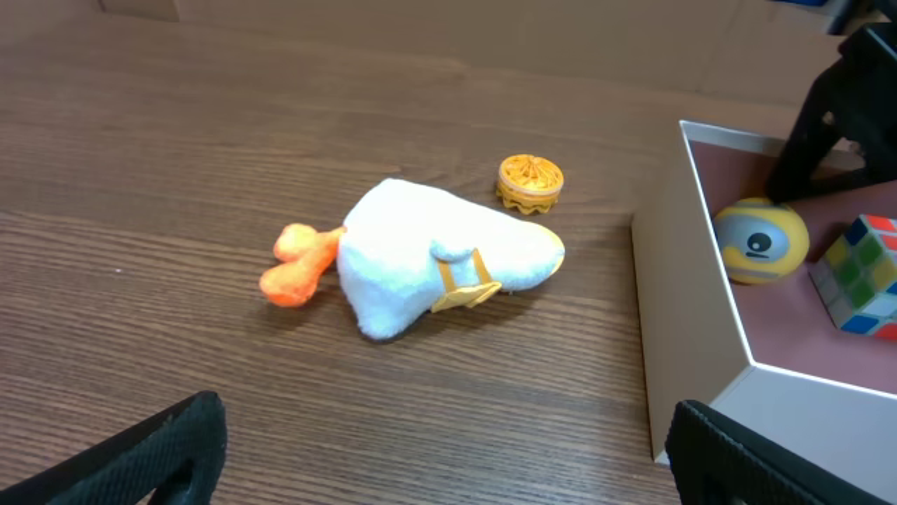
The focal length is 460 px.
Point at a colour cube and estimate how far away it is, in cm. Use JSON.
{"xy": [855, 272], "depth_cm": 29.1}
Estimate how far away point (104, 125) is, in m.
0.403
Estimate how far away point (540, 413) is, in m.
0.241
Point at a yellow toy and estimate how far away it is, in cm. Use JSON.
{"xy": [758, 226], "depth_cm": 29.1}
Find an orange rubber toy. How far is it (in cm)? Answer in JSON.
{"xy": [306, 247], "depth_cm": 25.4}
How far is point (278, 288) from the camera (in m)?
0.241
